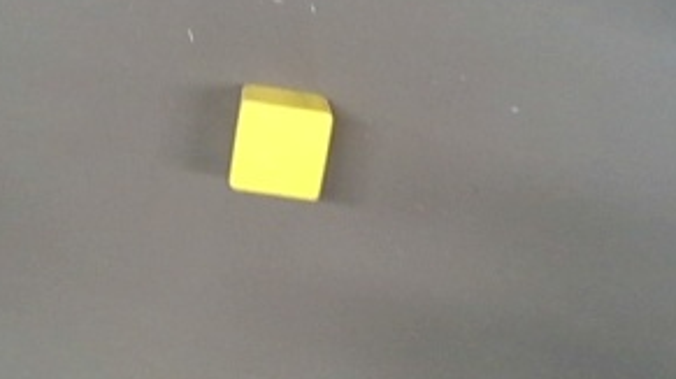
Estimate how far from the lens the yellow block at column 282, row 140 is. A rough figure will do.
Approximately 487 millimetres.

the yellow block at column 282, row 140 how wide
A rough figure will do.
That'd be about 51 millimetres.

